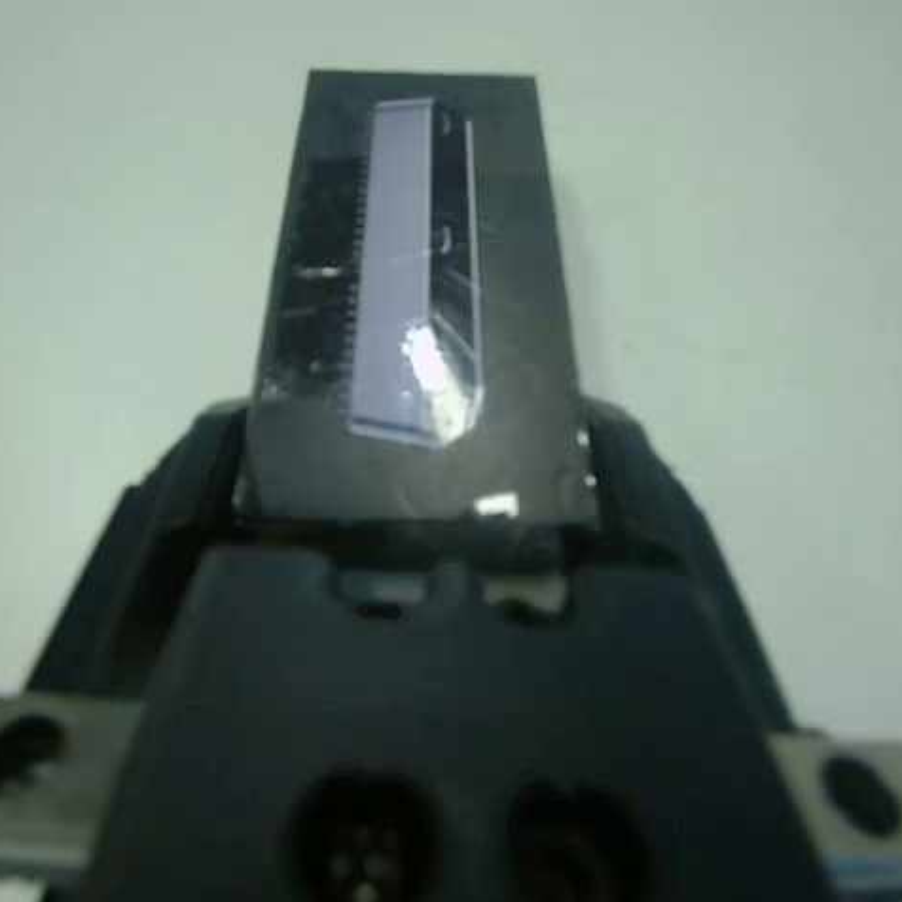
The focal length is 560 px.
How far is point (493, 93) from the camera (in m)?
0.124
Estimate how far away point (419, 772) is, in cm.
4.3
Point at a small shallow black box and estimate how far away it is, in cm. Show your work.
Position in the image: (415, 389)
Opposite edges: (271, 294), (565, 302)
Size in the image = √((565 - 271)² + (302 - 294)²) = 294 px
Physical size ≈ 5.3 cm
Distance = focal length × physical size / size in the image = 560 × 5.3 / 294 = 10.1 cm
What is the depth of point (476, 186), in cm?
11.2
